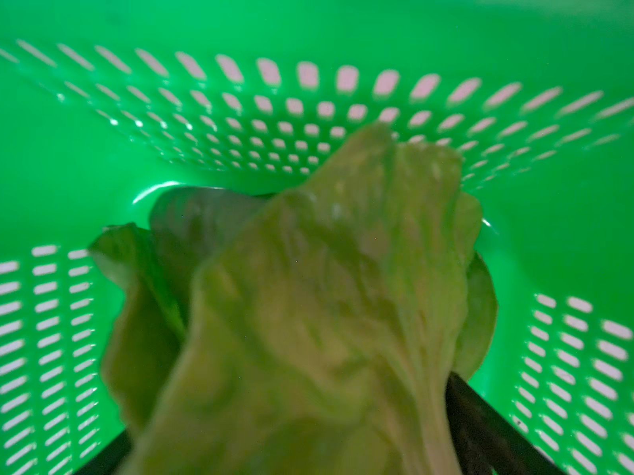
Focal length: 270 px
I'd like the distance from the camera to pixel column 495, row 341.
Pixel column 495, row 341 sits about 132 mm away.
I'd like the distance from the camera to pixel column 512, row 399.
Pixel column 512, row 399 sits about 129 mm away.
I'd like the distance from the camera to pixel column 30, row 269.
Pixel column 30, row 269 sits about 101 mm away.
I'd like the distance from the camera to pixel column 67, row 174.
Pixel column 67, row 174 sits about 95 mm away.
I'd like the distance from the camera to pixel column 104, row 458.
Pixel column 104, row 458 sits about 61 mm away.
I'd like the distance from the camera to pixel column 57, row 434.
Pixel column 57, row 434 sits about 121 mm away.
